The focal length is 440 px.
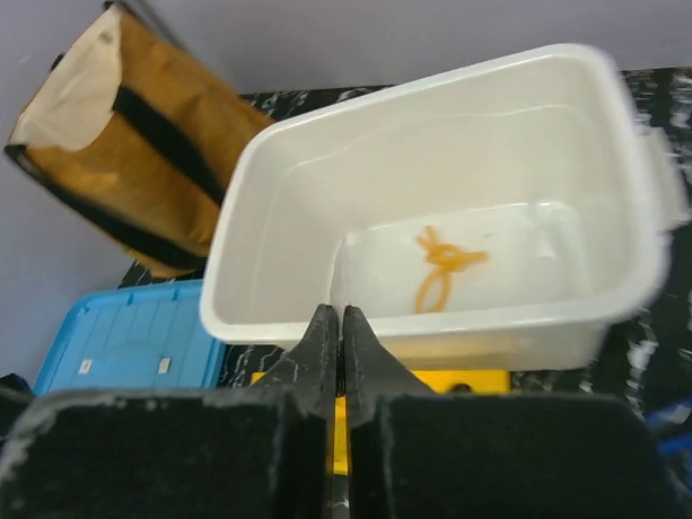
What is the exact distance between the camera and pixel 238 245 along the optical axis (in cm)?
40.7

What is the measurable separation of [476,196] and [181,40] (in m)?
0.613

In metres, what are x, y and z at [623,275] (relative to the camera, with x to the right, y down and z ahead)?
(0.159, 0.009, 0.250)

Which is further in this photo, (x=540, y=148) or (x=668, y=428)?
(x=540, y=148)

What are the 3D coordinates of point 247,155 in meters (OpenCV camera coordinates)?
(-0.098, -0.104, 0.440)

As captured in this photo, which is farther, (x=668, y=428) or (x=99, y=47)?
(x=99, y=47)

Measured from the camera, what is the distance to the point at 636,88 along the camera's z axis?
50.1cm

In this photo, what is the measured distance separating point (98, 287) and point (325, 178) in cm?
49.2

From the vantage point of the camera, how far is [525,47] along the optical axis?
21.57 inches

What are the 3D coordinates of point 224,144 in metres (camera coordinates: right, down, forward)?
(-0.141, -0.133, 0.513)

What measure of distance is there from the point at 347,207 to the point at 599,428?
49.6cm

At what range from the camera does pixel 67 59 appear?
52.5cm

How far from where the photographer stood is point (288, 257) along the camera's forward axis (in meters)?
0.471

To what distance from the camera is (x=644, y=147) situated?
0.274m

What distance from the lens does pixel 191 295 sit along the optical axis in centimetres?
62.8

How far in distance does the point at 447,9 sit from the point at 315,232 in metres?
0.319

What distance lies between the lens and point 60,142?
1.352 ft

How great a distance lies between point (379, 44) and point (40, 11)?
47.2 centimetres

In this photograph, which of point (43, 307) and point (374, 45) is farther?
point (43, 307)

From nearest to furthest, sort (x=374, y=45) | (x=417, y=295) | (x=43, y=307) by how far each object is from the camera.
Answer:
(x=417, y=295) → (x=374, y=45) → (x=43, y=307)

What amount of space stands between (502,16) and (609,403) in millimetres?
594

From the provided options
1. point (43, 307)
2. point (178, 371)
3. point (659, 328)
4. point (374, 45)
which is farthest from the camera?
point (43, 307)

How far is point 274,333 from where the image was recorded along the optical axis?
32.1 cm
